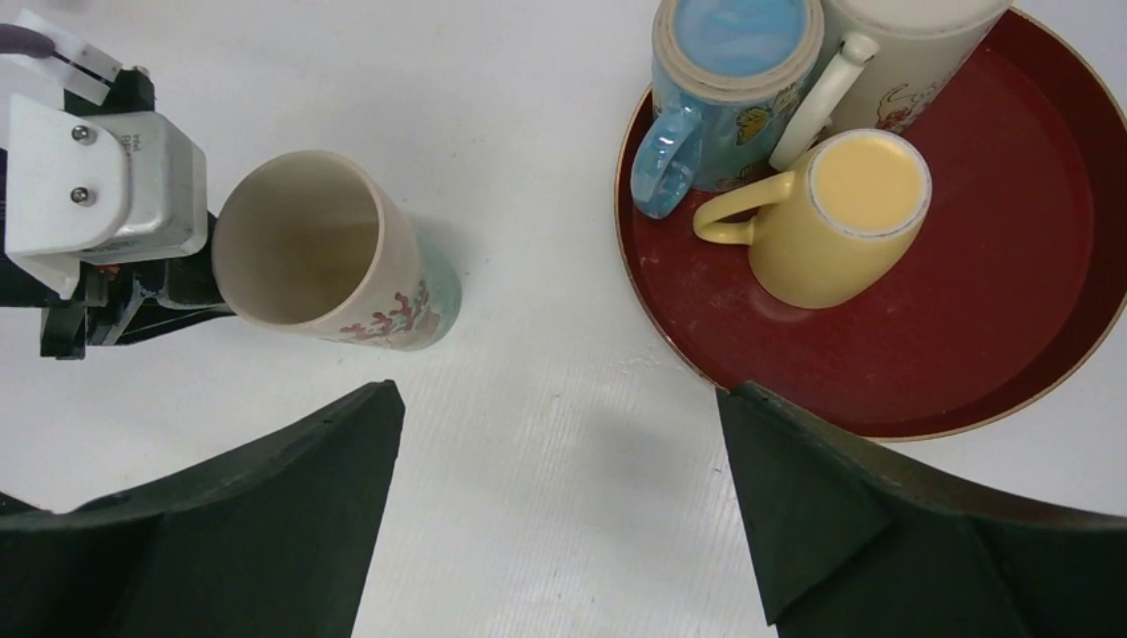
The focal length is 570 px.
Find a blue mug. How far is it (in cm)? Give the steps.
Location: (738, 47)
Edge pixels: (652, 96), (790, 117)
Apparent span = sqrt((790 - 652)**2 + (117 - 96)**2) = 140 px
Real span ~ 7.5 cm
Distance = focal length * real span / apparent span = 570 * 7.5 / 140 = 30.5 cm
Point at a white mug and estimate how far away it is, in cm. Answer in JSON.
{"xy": [901, 43], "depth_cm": 27.5}
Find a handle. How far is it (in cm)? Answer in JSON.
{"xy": [859, 49], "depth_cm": 28.1}
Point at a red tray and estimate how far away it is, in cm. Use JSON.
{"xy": [925, 359], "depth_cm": 34.4}
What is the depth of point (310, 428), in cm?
10.6
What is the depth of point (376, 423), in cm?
13.0
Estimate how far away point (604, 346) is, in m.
0.38
